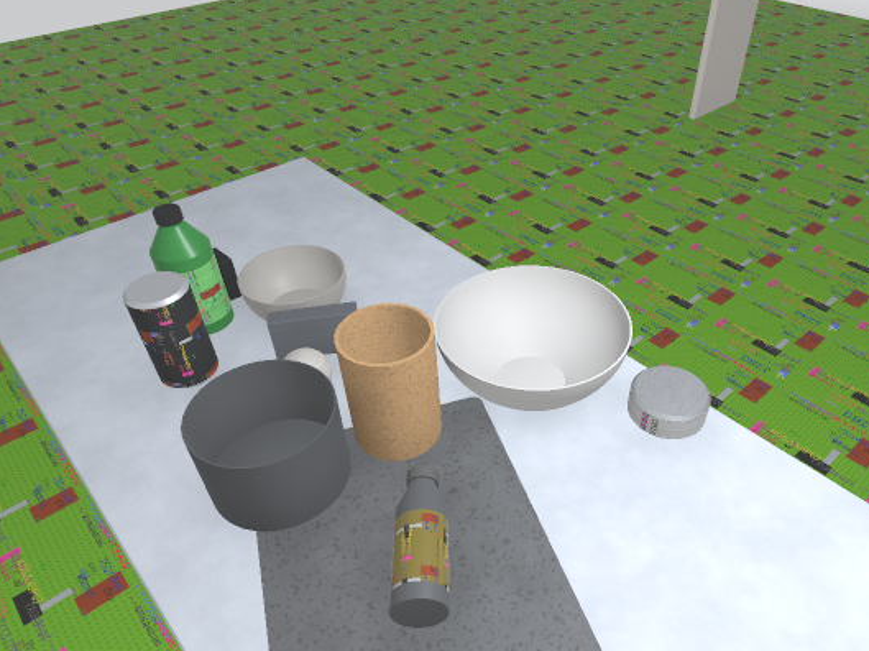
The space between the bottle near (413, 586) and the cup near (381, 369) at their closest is 4.0 cm.
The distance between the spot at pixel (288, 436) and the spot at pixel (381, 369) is 17.0 cm.
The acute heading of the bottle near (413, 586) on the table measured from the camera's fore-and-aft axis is 3 degrees.
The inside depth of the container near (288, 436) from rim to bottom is 8.5 cm.
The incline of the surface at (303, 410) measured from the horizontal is 90 degrees.
